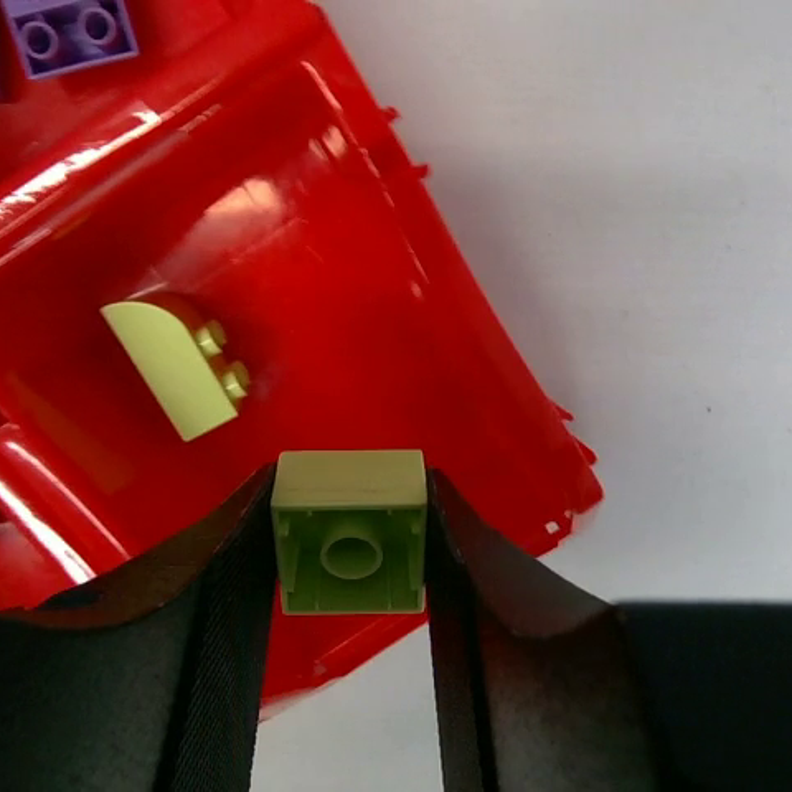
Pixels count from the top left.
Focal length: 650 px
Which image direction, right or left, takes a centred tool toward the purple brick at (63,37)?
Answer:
left
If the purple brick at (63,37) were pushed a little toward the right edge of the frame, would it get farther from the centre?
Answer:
no
